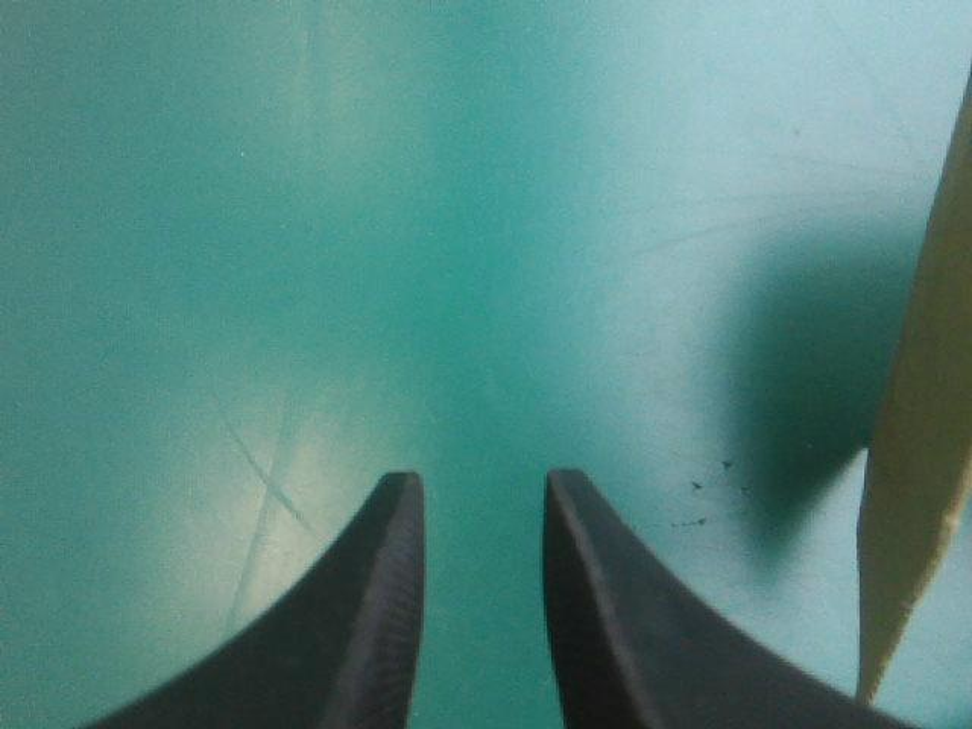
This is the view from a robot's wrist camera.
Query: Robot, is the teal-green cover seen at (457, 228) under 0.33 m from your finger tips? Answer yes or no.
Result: Yes.
